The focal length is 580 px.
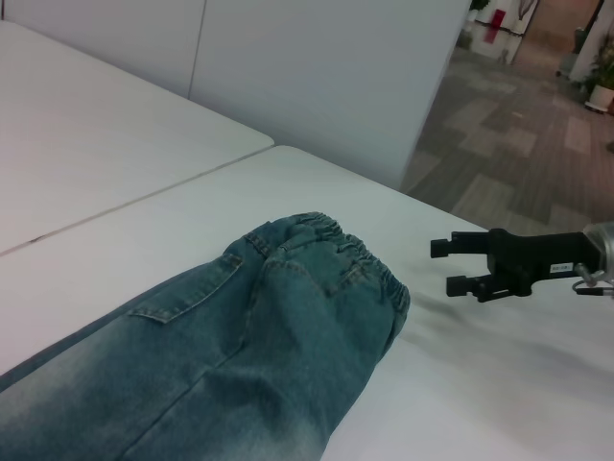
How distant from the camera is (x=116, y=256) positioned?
530 millimetres

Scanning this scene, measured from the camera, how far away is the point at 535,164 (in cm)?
342.9

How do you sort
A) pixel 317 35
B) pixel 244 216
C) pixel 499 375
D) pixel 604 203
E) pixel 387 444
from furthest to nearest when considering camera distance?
pixel 604 203
pixel 317 35
pixel 244 216
pixel 499 375
pixel 387 444

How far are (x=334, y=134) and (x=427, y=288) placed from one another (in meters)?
0.38

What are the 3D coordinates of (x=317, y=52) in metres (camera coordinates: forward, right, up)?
(0.899, 0.024, 0.278)

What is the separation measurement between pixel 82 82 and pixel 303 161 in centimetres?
37.1

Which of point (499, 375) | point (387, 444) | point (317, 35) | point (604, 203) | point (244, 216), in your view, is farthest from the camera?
point (604, 203)

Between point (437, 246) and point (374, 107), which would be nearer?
point (437, 246)

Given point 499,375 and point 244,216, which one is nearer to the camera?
point 499,375

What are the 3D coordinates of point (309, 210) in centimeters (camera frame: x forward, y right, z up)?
(72.0, 1.0, 2.8)

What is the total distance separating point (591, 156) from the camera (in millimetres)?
3825

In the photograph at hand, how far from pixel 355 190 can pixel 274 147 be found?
6.01 inches

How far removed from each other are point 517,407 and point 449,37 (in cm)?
52.9

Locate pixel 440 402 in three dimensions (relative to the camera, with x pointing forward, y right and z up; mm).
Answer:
(473, 112, -136)

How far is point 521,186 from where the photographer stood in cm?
301.0

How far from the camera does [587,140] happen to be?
4.15 meters

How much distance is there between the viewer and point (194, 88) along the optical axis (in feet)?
3.30

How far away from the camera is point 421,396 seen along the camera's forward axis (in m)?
0.47

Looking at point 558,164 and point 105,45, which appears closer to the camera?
point 105,45

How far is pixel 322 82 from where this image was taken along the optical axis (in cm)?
91.1

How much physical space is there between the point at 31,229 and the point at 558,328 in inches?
21.03

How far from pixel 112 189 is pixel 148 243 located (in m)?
0.11

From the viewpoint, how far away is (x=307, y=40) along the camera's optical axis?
899 mm
